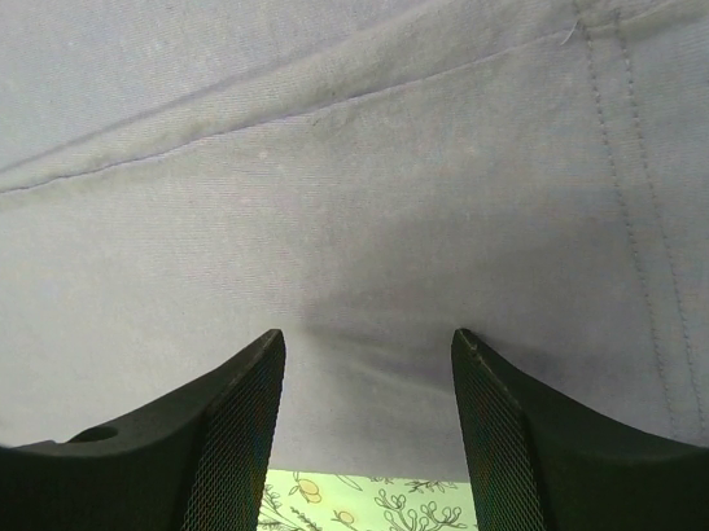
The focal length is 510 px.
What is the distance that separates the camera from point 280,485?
21.9 centimetres

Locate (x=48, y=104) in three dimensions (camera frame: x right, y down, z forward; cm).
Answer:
(-10.5, -5.6, 17.9)

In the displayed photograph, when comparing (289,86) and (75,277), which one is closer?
(289,86)

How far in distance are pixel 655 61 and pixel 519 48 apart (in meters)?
0.028

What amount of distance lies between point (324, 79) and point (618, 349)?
105 millimetres

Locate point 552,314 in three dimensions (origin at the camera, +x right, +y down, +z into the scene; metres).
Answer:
(0.053, 0.013, 0.135)

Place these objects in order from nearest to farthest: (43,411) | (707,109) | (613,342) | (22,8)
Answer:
1. (707,109)
2. (613,342)
3. (22,8)
4. (43,411)

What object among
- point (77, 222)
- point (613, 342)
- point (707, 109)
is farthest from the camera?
point (77, 222)

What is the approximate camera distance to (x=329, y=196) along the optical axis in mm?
148

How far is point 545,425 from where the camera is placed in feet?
0.253

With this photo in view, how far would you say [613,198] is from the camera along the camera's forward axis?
11.7 centimetres

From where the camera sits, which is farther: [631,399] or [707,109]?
[631,399]

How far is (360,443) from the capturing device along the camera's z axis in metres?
0.187

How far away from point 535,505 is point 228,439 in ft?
0.173

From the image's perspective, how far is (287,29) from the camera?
133mm

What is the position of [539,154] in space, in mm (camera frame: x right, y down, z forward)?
(44, -26, 120)

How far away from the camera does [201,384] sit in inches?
4.00

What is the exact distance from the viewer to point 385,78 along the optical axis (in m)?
0.128

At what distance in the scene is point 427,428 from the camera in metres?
0.171

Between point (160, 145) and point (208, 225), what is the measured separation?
0.097ft

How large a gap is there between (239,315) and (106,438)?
0.112 metres

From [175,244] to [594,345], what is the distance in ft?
0.458

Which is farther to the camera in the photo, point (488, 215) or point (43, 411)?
point (43, 411)
